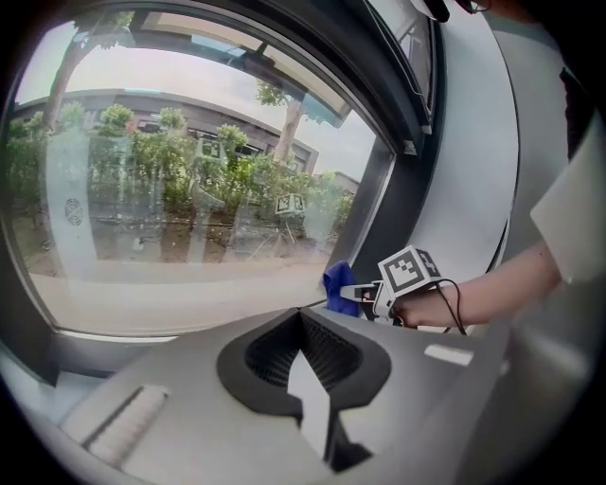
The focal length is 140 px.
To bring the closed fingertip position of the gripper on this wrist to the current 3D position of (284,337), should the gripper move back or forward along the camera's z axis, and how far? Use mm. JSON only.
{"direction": "back", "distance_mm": 25}

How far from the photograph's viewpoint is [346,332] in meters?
0.069

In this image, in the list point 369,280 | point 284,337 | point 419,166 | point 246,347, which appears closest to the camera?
point 246,347

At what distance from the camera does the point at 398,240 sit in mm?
381

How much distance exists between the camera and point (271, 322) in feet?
0.273

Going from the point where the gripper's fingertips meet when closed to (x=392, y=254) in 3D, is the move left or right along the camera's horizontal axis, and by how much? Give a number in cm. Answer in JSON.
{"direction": "right", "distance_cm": 27.7}

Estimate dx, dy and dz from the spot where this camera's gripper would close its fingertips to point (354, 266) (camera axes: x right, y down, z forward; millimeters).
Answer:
(185, 39, 370)

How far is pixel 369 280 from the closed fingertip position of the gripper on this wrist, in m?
0.416

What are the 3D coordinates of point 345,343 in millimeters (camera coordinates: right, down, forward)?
(23, 52, 62)

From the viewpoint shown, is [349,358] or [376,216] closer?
[349,358]

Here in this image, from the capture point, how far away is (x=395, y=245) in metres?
0.387

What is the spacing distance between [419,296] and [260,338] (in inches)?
9.50

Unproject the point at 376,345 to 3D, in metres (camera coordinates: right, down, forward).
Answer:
(0.036, 0.050, 0.054)

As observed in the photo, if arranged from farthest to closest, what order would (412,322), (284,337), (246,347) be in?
(412,322) > (284,337) > (246,347)

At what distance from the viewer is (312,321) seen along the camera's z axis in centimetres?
8.7

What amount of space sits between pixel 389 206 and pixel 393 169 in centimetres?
11.8

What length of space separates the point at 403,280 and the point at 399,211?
27.9cm

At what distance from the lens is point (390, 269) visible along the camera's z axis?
20.4 cm

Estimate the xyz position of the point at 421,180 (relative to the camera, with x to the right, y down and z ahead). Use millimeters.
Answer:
(350, -173, 318)

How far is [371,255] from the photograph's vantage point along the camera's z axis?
43.8cm

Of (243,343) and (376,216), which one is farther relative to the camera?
(376,216)

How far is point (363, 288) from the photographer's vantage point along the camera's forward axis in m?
0.256

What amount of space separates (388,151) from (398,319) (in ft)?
1.469

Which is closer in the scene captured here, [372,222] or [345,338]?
[345,338]

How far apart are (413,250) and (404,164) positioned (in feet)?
1.060

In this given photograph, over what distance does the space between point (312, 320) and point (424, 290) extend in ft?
0.663

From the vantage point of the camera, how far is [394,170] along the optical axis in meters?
0.369
